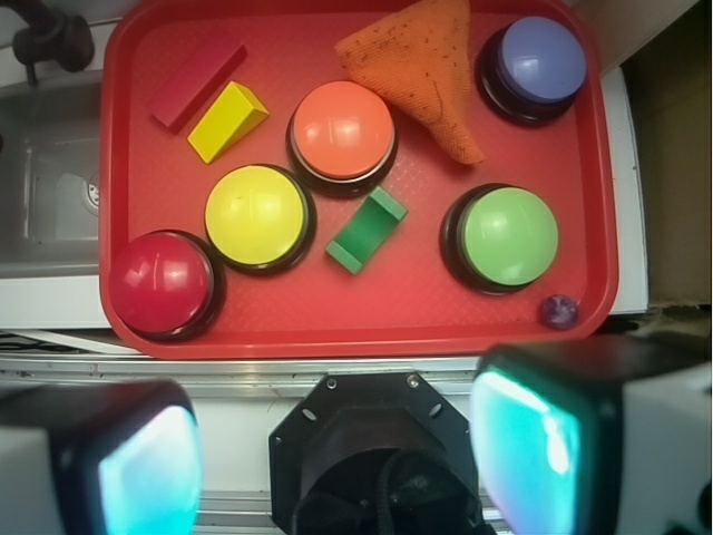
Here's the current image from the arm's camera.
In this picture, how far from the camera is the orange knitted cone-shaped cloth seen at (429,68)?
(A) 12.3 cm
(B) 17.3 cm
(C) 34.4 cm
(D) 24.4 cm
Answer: D
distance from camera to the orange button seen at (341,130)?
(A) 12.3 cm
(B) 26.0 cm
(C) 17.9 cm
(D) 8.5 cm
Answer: B
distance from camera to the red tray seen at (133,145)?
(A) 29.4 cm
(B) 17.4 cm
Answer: A
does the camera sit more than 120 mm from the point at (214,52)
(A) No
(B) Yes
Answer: B
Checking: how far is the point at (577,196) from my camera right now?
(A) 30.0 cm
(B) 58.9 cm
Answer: A
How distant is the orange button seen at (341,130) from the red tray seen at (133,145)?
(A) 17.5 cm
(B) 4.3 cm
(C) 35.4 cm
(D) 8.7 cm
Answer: A
